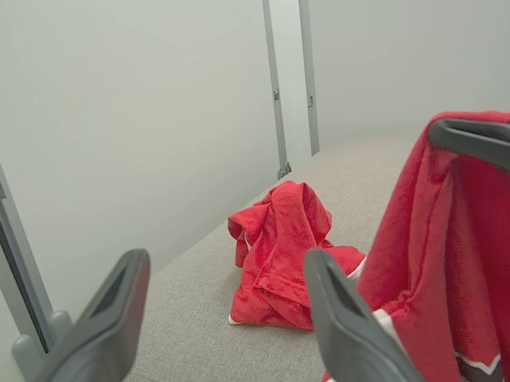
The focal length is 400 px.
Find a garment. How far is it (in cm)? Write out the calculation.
Location: (277, 229)
Edge pixels: (295, 184), (297, 327)
Size in pixels = √((297 - 295)² + (327 - 184)²) = 143 px
Actual size ≈ 13.9 cm
Depth = focal length · actual size / size in pixels = 400 · 13.9 / 143 = 38.9 cm
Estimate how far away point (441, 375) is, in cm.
17.8
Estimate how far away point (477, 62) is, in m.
1.020
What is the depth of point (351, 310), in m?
0.083
